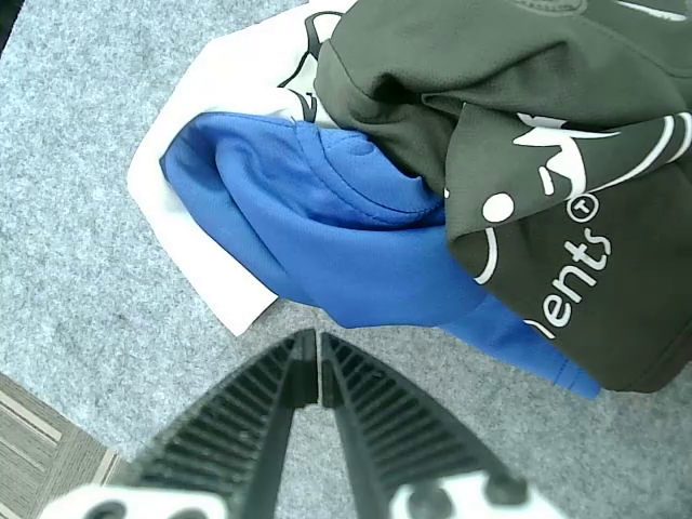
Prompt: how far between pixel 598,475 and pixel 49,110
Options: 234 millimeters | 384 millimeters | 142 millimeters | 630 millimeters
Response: 384 millimeters

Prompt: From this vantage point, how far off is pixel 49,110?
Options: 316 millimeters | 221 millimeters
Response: 316 millimeters

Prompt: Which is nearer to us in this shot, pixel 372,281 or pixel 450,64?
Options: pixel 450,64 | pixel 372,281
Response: pixel 450,64

